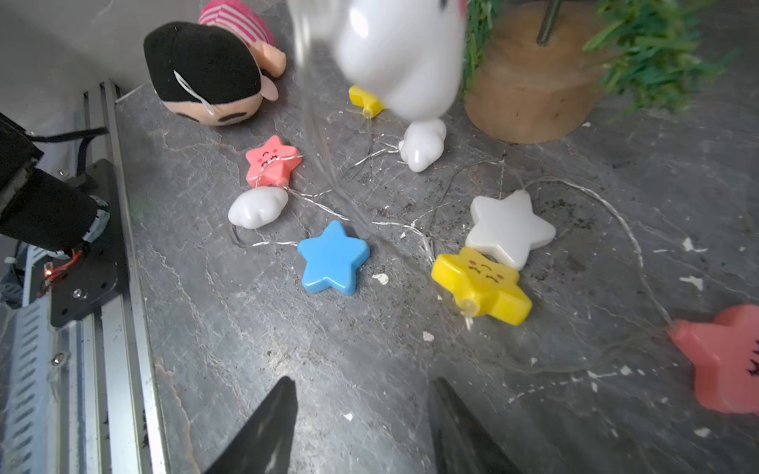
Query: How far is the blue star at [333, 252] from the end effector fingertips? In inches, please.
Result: 4.8 in
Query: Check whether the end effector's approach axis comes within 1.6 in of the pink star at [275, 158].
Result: no
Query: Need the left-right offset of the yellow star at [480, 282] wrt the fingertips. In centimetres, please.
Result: right: 6.9 cm
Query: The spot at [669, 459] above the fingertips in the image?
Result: no
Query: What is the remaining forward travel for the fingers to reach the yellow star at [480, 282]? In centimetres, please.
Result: 7.2 cm
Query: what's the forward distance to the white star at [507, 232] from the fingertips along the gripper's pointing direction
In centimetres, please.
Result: 10.7 cm
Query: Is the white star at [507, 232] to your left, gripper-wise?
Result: no
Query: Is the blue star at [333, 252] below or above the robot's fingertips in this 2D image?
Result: above
